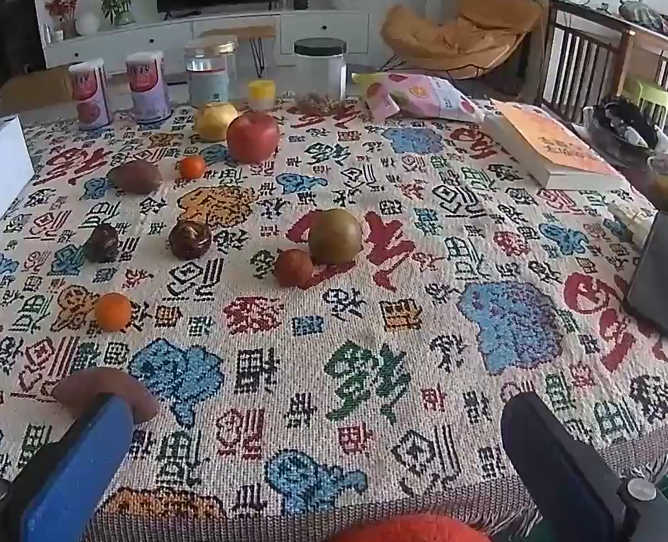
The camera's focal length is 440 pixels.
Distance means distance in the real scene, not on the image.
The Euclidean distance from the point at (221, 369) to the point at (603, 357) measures 30.5 cm.
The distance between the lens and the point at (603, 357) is 31.1 cm.
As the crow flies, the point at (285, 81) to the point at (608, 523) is 272.8 cm.
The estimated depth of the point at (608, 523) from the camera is 5.8 cm.
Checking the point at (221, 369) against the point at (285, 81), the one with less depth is the point at (221, 369).
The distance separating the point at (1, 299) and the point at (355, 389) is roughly 35.2 cm.
